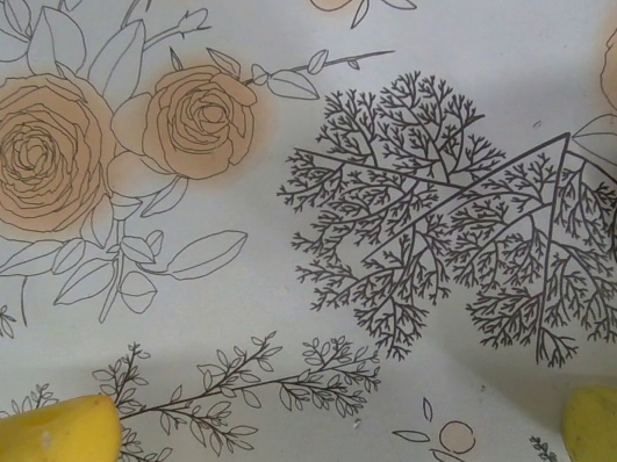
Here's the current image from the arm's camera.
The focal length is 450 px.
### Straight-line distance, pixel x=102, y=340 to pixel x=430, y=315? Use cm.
7.7

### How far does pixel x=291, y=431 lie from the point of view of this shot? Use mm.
100

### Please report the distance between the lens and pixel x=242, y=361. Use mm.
103

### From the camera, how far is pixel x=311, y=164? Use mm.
101

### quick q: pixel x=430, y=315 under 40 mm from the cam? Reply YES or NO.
NO

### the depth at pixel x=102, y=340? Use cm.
10.9

